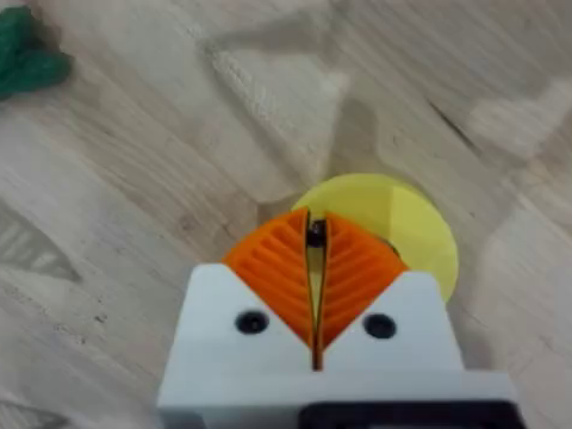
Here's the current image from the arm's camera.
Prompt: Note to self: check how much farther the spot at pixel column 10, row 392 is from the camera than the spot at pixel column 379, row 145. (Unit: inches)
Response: approximately 2.9in

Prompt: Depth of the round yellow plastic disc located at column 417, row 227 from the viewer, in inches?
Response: approximately 8.3in

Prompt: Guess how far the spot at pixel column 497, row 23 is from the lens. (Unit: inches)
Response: approximately 7.4in

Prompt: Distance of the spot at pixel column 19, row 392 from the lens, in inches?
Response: approximately 11.2in

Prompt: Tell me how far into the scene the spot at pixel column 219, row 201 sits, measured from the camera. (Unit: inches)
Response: approximately 9.0in

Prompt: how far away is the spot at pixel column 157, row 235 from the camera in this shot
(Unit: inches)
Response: approximately 9.4in

